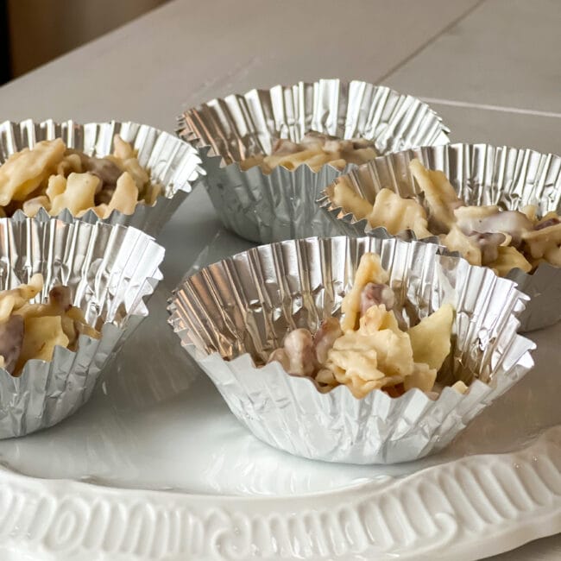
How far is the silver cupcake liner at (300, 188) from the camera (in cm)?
58.2
